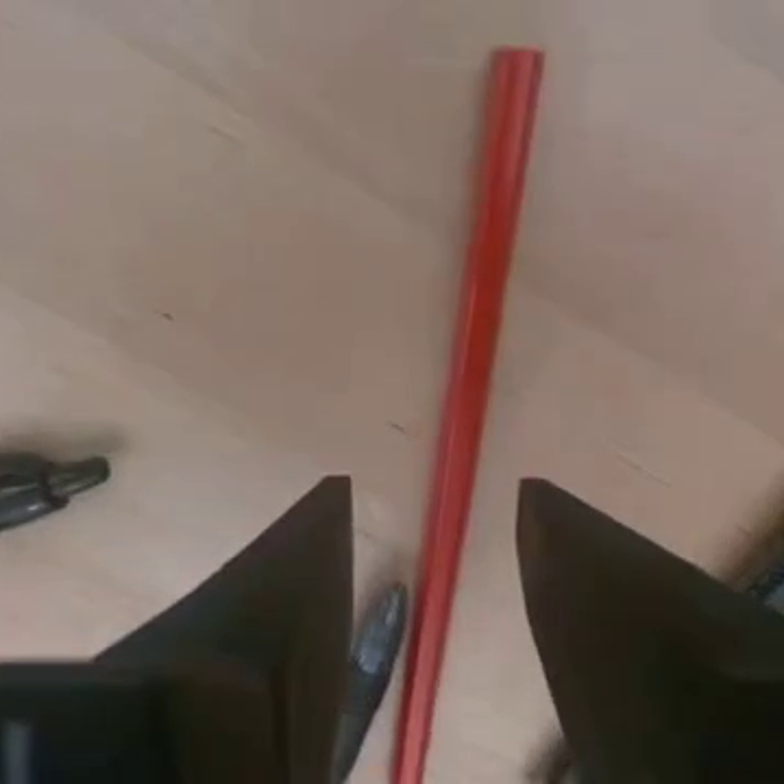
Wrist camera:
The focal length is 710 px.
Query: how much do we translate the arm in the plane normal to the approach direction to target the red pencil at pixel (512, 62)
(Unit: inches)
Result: right 0.4 inches / up 2.6 inches
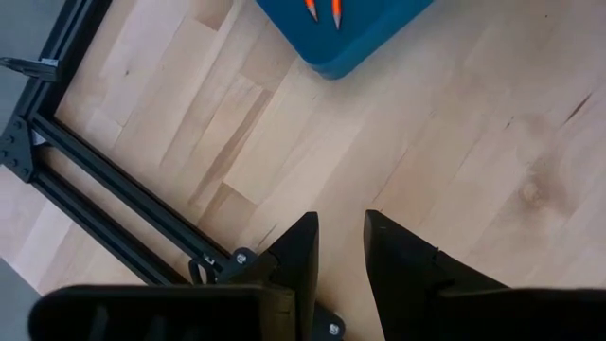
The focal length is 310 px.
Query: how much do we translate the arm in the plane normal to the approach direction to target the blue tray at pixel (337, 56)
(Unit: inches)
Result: right 0.6 inches / up 2.3 inches
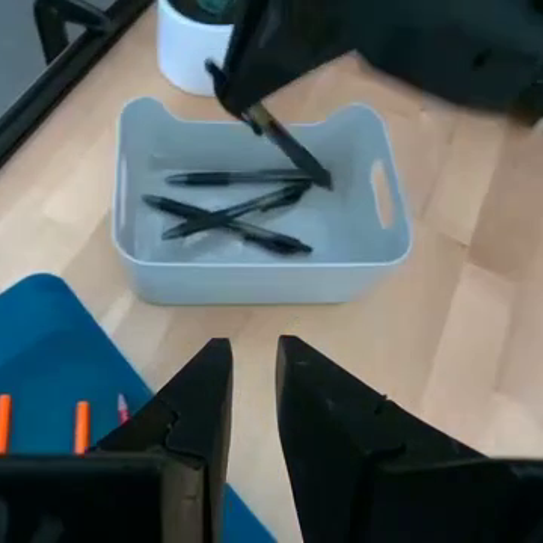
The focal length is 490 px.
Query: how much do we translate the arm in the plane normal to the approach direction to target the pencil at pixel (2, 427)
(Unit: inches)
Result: left 5.8 inches / down 5.9 inches
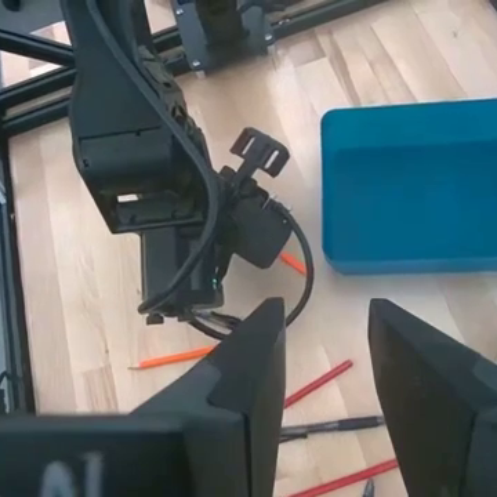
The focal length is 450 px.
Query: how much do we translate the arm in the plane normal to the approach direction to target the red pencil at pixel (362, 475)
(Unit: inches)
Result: right 2.3 inches / down 12.1 inches
